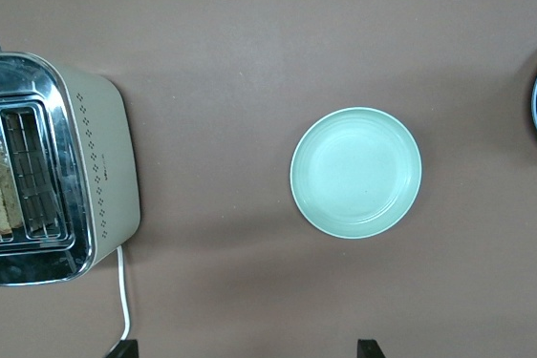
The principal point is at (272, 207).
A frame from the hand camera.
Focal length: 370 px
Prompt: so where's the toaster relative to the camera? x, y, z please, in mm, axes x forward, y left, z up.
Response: (380, 224, 91)

